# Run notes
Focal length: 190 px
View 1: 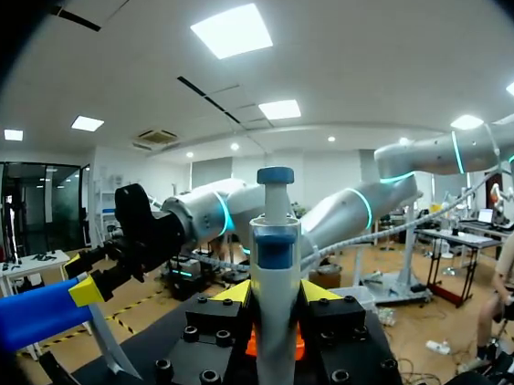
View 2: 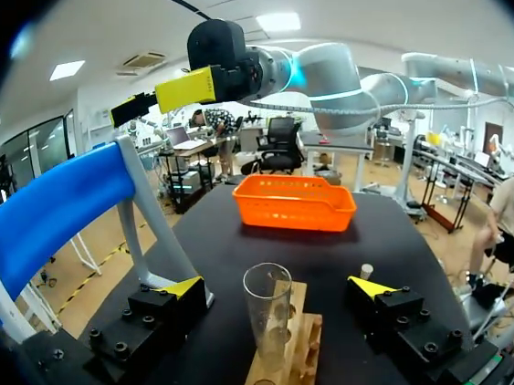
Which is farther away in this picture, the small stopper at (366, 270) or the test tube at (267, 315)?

The small stopper.

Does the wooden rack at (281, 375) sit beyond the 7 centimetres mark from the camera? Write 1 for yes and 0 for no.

1

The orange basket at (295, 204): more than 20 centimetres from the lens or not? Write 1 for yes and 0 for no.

1

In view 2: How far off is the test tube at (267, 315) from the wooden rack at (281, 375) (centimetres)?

About 10 centimetres.

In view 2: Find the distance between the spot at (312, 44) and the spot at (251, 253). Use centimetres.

About 410 centimetres.

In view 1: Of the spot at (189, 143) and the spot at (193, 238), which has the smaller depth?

The spot at (193, 238).

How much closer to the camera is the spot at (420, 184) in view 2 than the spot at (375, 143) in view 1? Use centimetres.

146 centimetres.

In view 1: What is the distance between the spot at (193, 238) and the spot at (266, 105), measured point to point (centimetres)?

About 289 centimetres.

